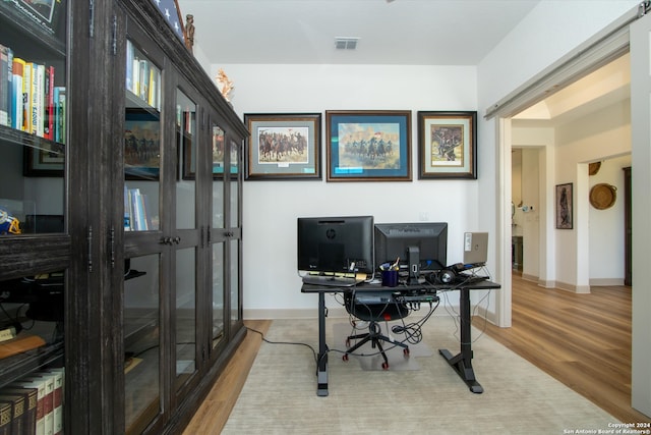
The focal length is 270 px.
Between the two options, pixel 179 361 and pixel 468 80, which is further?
pixel 468 80

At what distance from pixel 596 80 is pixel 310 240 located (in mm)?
4763

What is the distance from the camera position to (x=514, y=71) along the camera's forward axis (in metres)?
2.83

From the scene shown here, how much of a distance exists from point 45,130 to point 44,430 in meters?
1.03

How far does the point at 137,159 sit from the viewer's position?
4.40 feet

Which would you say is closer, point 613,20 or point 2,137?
point 2,137

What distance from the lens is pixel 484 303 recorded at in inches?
129

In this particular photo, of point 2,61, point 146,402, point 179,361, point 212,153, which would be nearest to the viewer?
point 2,61

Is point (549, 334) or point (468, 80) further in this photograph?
point (468, 80)

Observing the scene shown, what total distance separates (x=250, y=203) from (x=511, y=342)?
10.4ft

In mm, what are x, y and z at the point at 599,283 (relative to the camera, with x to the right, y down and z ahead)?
(5092, 1228, 4973)

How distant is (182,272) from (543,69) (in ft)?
11.2

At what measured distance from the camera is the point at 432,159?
11.1 ft

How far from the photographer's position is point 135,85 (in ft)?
4.22

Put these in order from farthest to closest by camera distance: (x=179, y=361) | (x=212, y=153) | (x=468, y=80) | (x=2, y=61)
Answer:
(x=468, y=80) > (x=212, y=153) > (x=179, y=361) > (x=2, y=61)

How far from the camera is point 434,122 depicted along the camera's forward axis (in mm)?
3404

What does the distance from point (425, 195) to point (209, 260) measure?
263 centimetres

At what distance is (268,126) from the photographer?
3324 mm

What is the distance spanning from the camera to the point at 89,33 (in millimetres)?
986

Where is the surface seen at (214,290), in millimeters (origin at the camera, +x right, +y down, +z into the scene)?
(-922, 606, 2217)

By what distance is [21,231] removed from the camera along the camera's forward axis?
89 centimetres

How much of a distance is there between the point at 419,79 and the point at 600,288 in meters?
4.97

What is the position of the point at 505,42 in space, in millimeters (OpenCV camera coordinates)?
(1974, -1923, 2943)
